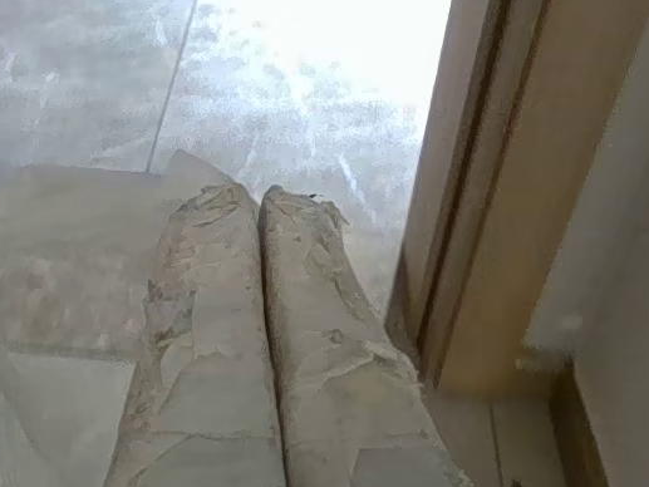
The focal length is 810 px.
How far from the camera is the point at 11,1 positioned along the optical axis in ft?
5.094

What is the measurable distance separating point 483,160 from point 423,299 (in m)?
0.230

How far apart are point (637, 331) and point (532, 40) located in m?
0.287

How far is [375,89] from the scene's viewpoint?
139.9 centimetres

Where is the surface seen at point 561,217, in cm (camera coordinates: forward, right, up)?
(77.1, 20.5, 2.2)

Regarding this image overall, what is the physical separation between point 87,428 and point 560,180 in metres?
0.541

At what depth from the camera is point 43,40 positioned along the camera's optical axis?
4.776ft

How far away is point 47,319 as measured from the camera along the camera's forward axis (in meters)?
0.973

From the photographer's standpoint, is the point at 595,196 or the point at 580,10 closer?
the point at 580,10

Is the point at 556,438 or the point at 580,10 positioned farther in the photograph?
the point at 556,438

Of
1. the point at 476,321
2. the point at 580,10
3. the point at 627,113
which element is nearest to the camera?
the point at 580,10

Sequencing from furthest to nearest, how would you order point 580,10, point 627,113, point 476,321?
point 476,321, point 627,113, point 580,10

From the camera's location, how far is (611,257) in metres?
0.825

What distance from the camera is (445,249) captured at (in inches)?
35.03

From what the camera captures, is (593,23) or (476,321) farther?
(476,321)

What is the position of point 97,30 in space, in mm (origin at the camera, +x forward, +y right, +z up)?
(1489, -430, 401)

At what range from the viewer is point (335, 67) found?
144.5cm

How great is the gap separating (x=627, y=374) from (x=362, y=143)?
1.972 feet

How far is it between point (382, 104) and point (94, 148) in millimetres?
474

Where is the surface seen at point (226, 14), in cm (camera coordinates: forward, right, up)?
(156.0, -19.4, 43.9)

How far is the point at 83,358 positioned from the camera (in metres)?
0.936

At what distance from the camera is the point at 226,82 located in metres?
1.385

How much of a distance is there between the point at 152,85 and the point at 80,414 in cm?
67.3
